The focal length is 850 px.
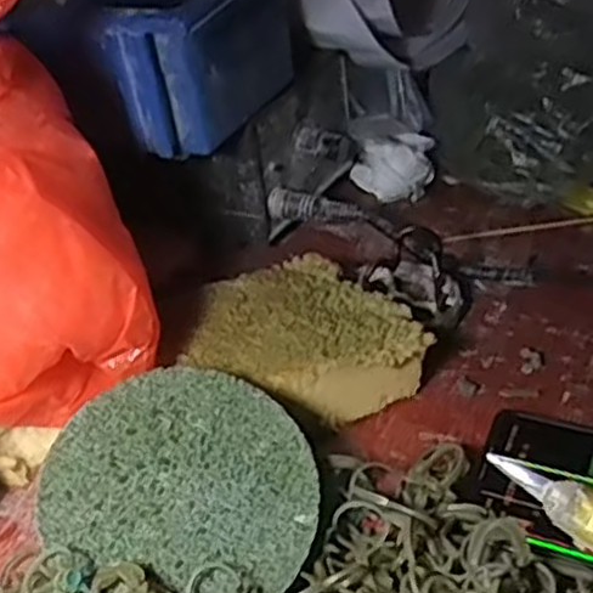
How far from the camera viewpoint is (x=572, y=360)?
440mm

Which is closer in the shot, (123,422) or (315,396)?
(123,422)

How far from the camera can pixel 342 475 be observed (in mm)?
354

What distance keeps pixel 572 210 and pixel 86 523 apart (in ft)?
1.241

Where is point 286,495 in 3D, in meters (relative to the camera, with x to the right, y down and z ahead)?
(-0.004, 0.078, 0.328)

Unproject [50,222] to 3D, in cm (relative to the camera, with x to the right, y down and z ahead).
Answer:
(-9.1, -2.6, 31.2)

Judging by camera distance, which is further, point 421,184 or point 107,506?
point 421,184

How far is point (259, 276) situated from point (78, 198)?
0.124 metres

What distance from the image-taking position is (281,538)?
0.319 metres

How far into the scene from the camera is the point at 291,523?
32.2 centimetres

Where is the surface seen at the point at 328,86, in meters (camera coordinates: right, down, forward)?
(0.019, -0.132, 0.568)

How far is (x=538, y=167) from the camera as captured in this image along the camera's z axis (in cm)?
55.6

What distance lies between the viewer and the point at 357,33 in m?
0.555

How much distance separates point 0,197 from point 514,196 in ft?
1.196

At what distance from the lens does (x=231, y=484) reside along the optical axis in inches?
13.00

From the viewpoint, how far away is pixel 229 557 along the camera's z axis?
31.5 cm

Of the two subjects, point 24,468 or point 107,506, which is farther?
point 24,468

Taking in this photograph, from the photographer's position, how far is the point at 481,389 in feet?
1.397

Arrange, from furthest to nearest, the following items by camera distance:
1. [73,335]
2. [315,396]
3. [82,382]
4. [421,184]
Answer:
[421,184], [315,396], [82,382], [73,335]

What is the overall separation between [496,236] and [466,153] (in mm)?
72

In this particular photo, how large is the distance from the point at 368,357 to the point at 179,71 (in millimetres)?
169

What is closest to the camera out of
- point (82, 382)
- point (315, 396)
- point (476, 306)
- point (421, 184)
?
point (82, 382)

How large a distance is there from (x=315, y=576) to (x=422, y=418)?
119mm
